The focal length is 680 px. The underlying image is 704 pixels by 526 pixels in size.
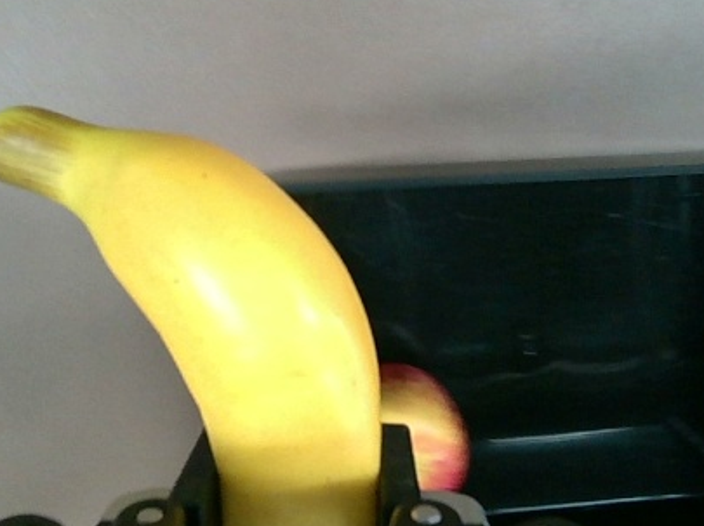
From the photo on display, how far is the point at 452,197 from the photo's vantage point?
1.215 feet

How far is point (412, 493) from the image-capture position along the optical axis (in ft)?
0.43

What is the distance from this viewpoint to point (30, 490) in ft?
1.32

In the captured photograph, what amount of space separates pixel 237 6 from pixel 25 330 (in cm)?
21.3

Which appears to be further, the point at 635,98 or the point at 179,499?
the point at 635,98

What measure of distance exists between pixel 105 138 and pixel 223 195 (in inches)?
1.06

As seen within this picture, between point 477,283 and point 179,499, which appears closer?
point 179,499

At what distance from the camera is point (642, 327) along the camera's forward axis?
1.318ft

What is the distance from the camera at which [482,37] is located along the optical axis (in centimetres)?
35.0

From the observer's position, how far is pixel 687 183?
0.38 meters

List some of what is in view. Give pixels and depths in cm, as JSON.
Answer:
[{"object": "box", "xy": [654, 328], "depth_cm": 40.3}, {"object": "banana", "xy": [252, 328], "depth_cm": 11.9}]

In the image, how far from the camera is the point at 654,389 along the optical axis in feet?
1.36

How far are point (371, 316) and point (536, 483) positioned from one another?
0.15 meters

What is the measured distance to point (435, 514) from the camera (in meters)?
0.12

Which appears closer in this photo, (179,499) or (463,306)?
(179,499)

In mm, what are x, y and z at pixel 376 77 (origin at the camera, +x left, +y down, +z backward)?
(-13, -98, -352)

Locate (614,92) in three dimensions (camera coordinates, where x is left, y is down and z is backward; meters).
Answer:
(-0.143, -0.093, -0.364)
